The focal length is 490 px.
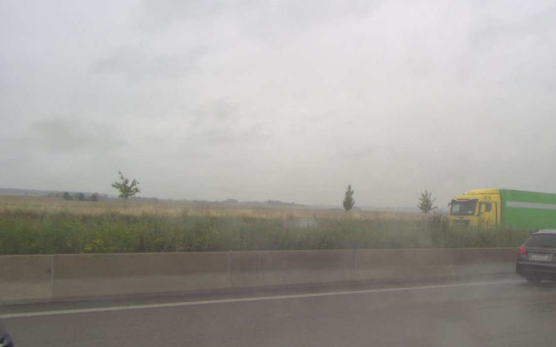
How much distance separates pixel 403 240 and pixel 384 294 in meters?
4.67

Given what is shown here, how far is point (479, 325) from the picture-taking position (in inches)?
424

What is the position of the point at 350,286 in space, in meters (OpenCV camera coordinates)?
(1.63, 2.43, 10.68)

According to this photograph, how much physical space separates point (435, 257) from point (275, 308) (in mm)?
7402

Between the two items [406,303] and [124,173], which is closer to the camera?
[406,303]

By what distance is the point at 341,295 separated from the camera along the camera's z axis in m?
9.08

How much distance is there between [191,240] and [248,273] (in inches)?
58.1

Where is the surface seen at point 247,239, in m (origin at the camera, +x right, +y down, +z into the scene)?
(-0.69, 1.48, 11.29)

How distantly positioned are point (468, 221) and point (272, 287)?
7.79 meters

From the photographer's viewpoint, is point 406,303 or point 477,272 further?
point 477,272

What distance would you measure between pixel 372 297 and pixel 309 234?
3.66 meters

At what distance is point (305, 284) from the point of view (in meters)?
11.5

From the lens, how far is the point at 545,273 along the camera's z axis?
10650 mm

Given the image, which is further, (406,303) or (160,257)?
(160,257)

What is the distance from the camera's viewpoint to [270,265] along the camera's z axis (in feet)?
36.8

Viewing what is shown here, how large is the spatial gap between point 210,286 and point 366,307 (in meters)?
3.70

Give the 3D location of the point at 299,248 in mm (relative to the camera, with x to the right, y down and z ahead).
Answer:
(531, 1738, 11604)

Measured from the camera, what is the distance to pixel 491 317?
10782 mm

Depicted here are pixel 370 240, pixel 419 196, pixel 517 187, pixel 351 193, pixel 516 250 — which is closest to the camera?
pixel 516 250

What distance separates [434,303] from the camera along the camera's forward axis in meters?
8.42

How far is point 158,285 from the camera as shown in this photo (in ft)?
32.1

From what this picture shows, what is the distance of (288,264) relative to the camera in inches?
450

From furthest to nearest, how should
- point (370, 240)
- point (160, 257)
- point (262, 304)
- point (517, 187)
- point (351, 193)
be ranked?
1. point (351, 193)
2. point (517, 187)
3. point (370, 240)
4. point (160, 257)
5. point (262, 304)
